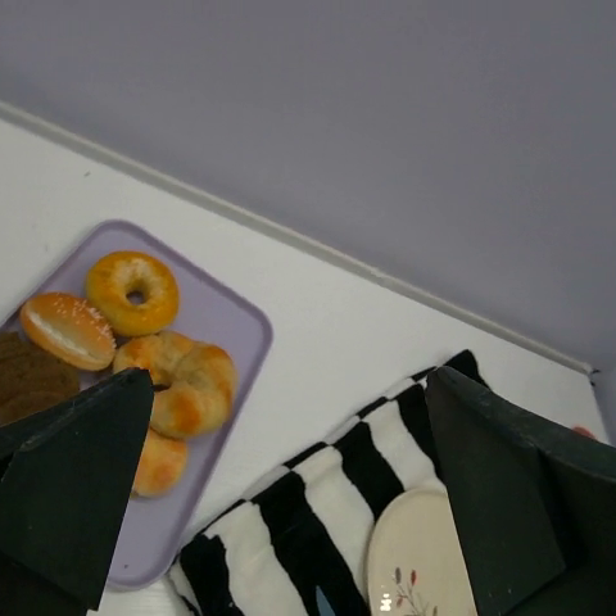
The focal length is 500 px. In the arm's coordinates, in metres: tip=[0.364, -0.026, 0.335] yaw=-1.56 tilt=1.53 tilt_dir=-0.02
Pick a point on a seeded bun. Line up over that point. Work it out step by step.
Seeded bun: at (68, 329)
Spot straight below the gripper: (77, 553)
Offset right in the picture ≈ -0.054 m
Offset up in the picture ≈ 0.156 m
Picture right, in the arm's axes = (cos(yaw), sin(yaw)) = (cos(-1.56), sin(-1.56)) = (0.011, -1.000)
Picture up, in the arm's axes = (-sin(yaw), cos(yaw)) = (1.000, 0.011)
Move = offset right * picture right + offset up * picture up = -0.054 * (0.011, -1.000) + 0.156 * (1.000, 0.011) = (0.155, 0.056) m
Goal = tip + move = (0.364, -0.026) + (0.155, 0.056) = (0.519, 0.030) m
Length of the move = sqrt(0.155^2 + 0.056^2) = 0.165 m
Lined up before the move (within 0.02 m)? 0.165 >= 0.02, so no
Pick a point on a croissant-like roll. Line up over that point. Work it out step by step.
Croissant-like roll: at (188, 379)
Spot straight below the gripper: (77, 553)
Offset right in the picture ≈ 0.048 m
Offset up in the picture ≈ 0.137 m
Picture right, in the arm's axes = (cos(yaw), sin(yaw)) = (cos(-1.56), sin(-1.56)) = (0.011, -1.000)
Picture up, in the arm's axes = (-sin(yaw), cos(yaw)) = (1.000, 0.011)
Move = offset right * picture right + offset up * picture up = 0.048 * (0.011, -1.000) + 0.137 * (1.000, 0.011) = (0.138, -0.046) m
Goal = tip + move = (0.364, -0.026) + (0.138, -0.046) = (0.502, -0.072) m
Length of the move = sqrt(0.138^2 + (-0.046)^2) = 0.145 m
Lined up before the move (within 0.02 m)? 0.145 >= 0.02, so no
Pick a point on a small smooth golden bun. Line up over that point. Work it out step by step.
Small smooth golden bun: at (161, 462)
Spot straight below the gripper: (77, 553)
Offset right in the picture ≈ 0.043 m
Offset up in the picture ≈ 0.068 m
Picture right, in the arm's axes = (cos(yaw), sin(yaw)) = (cos(-1.56), sin(-1.56)) = (0.011, -1.000)
Picture up, in the arm's axes = (-sin(yaw), cos(yaw)) = (1.000, 0.011)
Move = offset right * picture right + offset up * picture up = 0.043 * (0.011, -1.000) + 0.068 * (1.000, 0.011) = (0.068, -0.042) m
Goal = tip + move = (0.364, -0.026) + (0.068, -0.042) = (0.432, -0.068) m
Length of the move = sqrt(0.068^2 + (-0.042)^2) = 0.080 m
Lined up before the move (within 0.02 m)? 0.080 >= 0.02, so no
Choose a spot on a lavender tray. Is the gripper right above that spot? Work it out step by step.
Lavender tray: at (230, 308)
Spot straight below the gripper: (77, 553)
Offset right in the picture ≈ 0.098 m
Offset up in the picture ≈ 0.260 m
Picture right, in the arm's axes = (cos(yaw), sin(yaw)) = (cos(-1.56), sin(-1.56)) = (0.011, -1.000)
Picture up, in the arm's axes = (-sin(yaw), cos(yaw)) = (1.000, 0.011)
Move = offset right * picture right + offset up * picture up = 0.098 * (0.011, -1.000) + 0.260 * (1.000, 0.011) = (0.261, -0.095) m
Goal = tip + move = (0.364, -0.026) + (0.261, -0.095) = (0.625, -0.121) m
Length of the move = sqrt(0.261^2 + (-0.095)^2) = 0.278 m
Lined up (within 0.02 m)? 0.278 >= 0.02, so no
